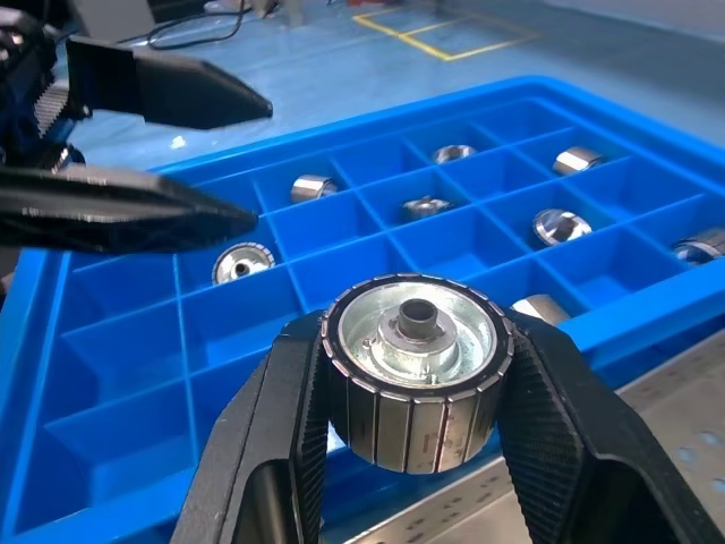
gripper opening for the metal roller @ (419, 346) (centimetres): 2.9
